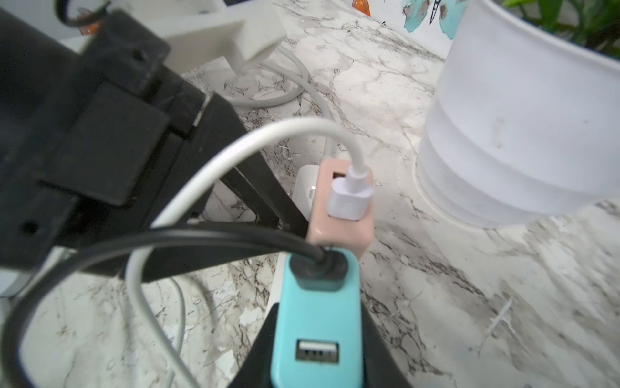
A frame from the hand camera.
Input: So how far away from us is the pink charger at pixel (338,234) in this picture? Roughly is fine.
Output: About 8 centimeters
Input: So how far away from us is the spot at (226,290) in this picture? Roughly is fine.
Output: About 14 centimeters
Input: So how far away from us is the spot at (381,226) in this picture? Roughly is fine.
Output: About 17 centimeters
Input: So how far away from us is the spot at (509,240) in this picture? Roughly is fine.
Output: About 16 centimeters
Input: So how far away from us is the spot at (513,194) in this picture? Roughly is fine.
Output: About 12 centimeters
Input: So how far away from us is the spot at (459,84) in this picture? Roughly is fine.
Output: About 12 centimeters
